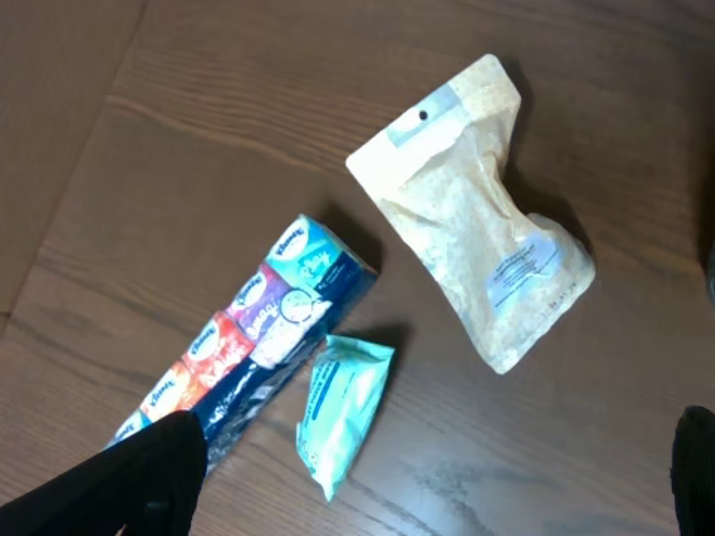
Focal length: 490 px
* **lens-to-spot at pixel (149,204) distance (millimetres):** 529
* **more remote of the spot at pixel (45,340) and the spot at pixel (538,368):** spot at pixel (45,340)
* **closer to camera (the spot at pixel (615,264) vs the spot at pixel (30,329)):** spot at pixel (615,264)
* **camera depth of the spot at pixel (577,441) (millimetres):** 360
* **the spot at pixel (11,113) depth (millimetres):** 497
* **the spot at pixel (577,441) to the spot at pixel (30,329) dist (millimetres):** 557
